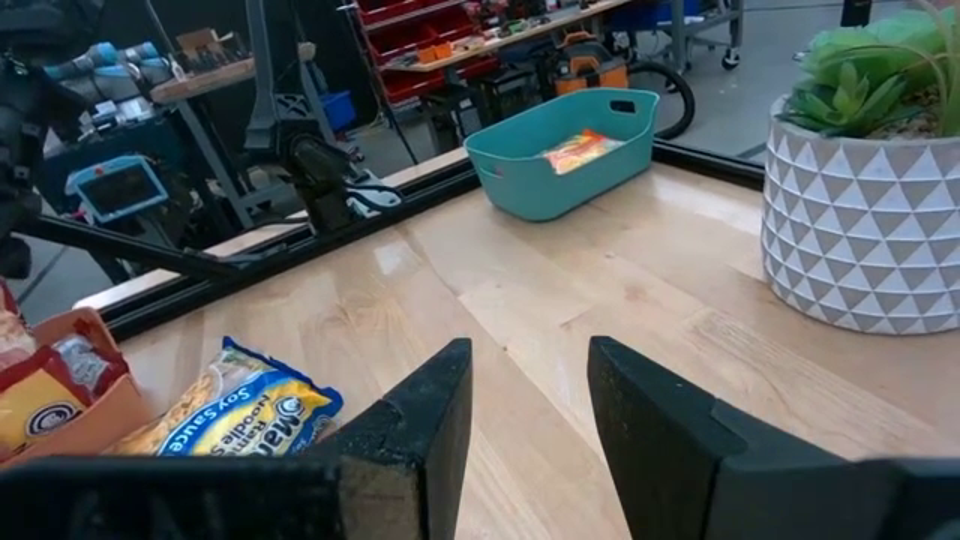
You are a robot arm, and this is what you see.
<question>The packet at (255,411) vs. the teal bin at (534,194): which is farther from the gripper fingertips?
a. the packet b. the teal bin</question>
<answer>b</answer>
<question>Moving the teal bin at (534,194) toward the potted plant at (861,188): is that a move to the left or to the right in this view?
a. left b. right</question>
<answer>b</answer>
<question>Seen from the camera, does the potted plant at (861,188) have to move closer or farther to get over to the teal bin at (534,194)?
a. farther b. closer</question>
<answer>a</answer>
